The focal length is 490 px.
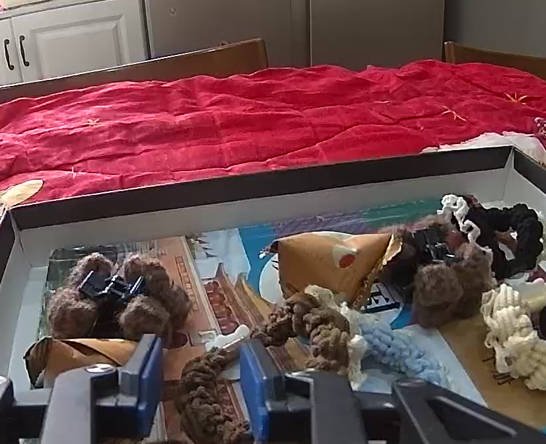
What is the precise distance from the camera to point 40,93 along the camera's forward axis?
1.990ft

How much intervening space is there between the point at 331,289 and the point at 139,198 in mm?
118

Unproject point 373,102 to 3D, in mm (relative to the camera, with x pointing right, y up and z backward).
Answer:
(103, 120, -483)

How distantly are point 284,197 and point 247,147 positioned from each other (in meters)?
0.12

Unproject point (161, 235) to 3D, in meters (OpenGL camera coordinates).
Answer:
(-0.061, -0.007, -0.265)

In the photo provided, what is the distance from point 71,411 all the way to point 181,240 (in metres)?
0.19

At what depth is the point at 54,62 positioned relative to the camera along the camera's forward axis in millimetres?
1520

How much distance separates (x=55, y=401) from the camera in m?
0.08

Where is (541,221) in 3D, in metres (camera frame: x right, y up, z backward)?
(0.149, 0.001, -0.243)

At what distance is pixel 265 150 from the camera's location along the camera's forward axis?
0.38m

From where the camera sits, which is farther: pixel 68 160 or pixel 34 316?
pixel 68 160

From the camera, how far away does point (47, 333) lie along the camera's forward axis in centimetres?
20.3

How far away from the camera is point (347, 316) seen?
0.18 meters

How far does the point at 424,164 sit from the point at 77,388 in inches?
9.99

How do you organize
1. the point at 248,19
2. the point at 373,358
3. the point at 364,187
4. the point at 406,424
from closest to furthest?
1. the point at 406,424
2. the point at 373,358
3. the point at 364,187
4. the point at 248,19

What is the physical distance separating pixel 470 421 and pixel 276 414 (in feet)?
0.13

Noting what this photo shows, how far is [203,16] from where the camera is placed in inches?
49.40

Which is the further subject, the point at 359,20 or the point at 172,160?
the point at 359,20

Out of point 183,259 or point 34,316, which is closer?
point 34,316

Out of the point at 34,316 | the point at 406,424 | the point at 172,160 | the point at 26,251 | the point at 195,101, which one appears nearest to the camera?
the point at 406,424

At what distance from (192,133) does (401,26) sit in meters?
1.22

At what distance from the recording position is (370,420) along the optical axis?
0.09 m

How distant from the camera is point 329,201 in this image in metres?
0.28
